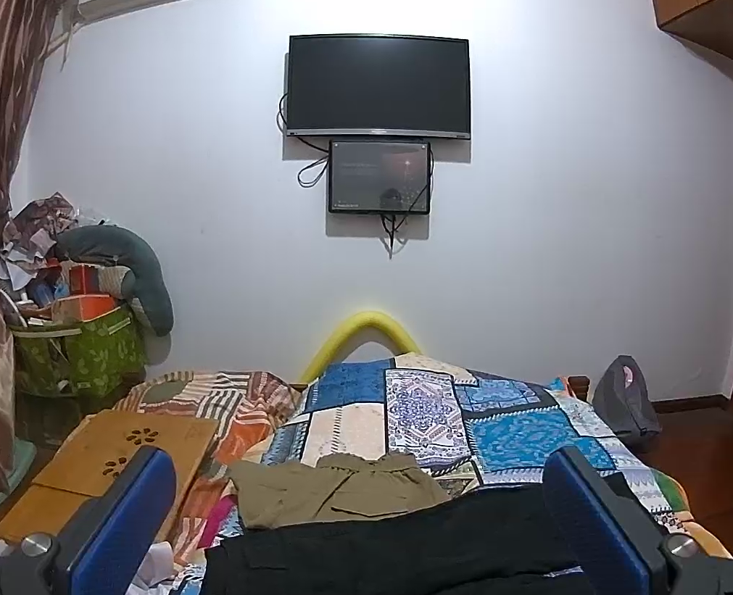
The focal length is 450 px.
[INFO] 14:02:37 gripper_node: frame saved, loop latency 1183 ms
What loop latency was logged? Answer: 1183 ms
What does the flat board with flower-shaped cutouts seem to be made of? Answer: Wood, by the look of it
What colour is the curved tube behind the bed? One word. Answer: Yellow
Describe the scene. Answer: A bed with a patchwork-style cover stands against a pale wall, with clothes laid across it. Two dark screens hang on the wall above, one over the other. A full storage container stands to the left, and a bag sits on the right.
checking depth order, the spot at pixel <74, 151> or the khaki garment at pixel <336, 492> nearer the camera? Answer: khaki garment at pixel <336, 492>
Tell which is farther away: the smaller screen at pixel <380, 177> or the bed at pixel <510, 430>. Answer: smaller screen
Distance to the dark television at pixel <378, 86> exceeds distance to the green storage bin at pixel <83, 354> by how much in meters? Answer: 0.22
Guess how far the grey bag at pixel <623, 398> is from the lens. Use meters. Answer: 1.71
